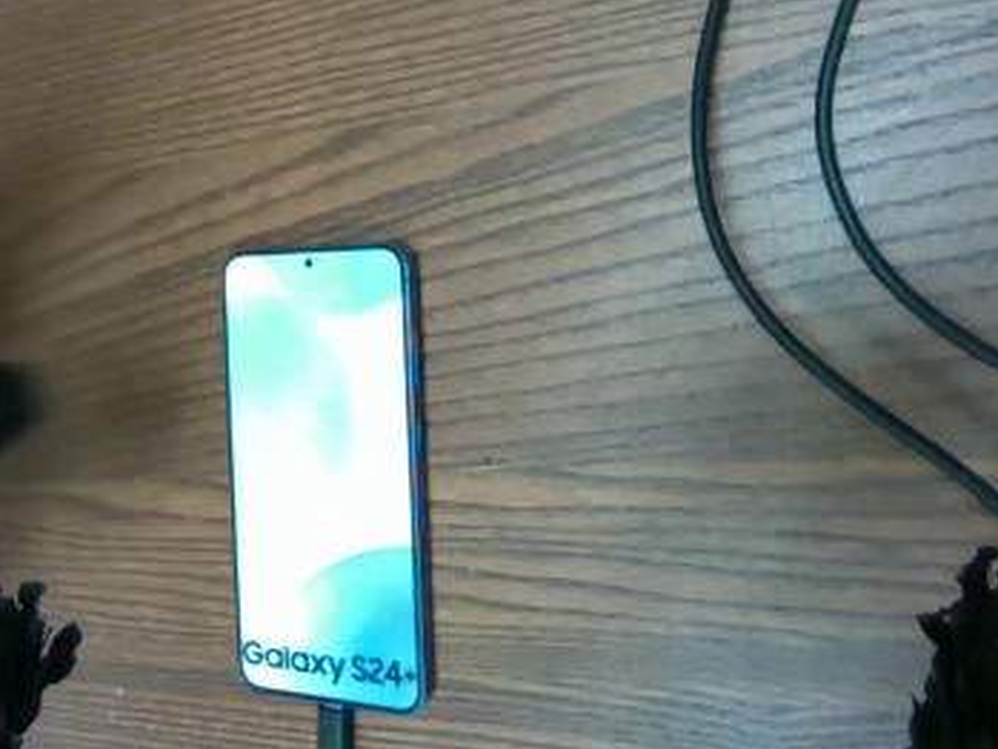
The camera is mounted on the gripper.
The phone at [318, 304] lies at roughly 32.2 cm from the camera.
